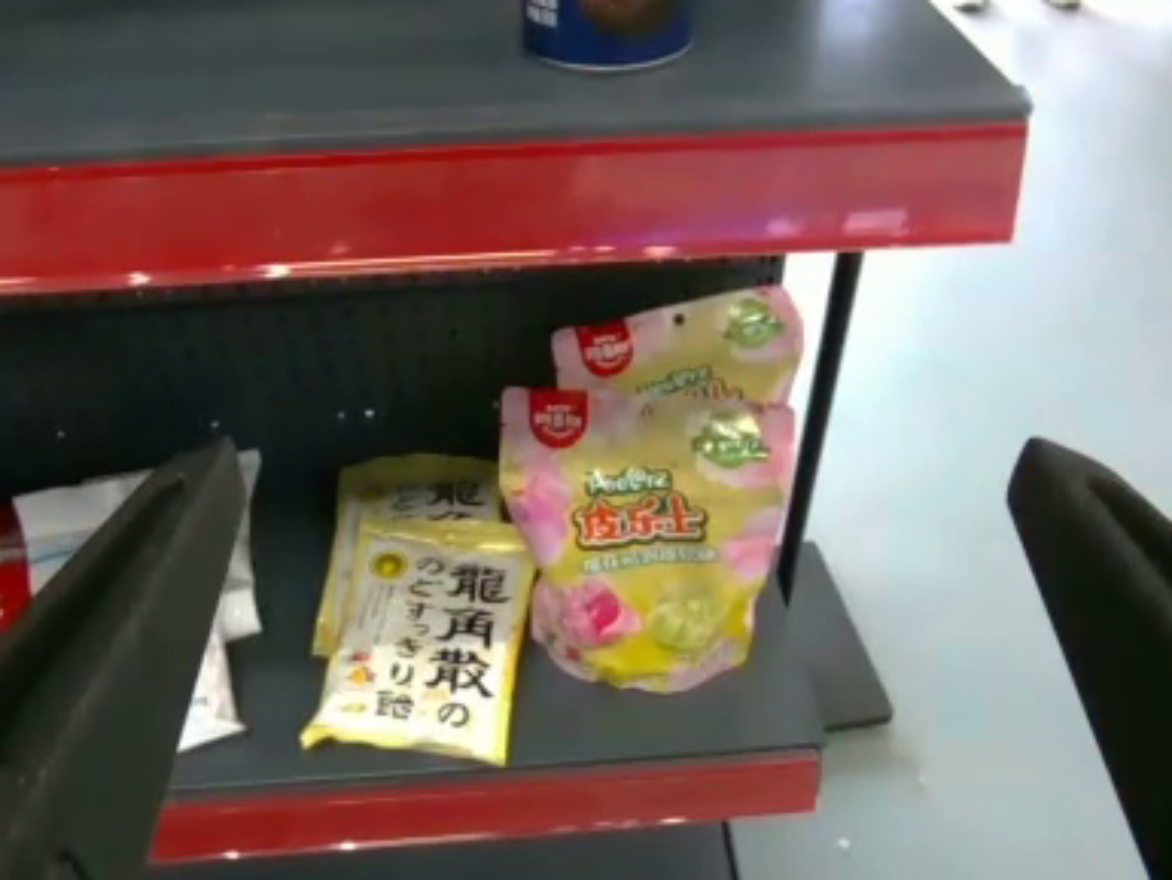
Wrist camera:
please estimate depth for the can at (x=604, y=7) 34.4 cm
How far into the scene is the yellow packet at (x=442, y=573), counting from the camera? 70.9 cm
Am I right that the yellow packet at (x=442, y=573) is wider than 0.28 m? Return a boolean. false
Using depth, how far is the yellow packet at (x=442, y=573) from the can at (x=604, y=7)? 43.6 cm
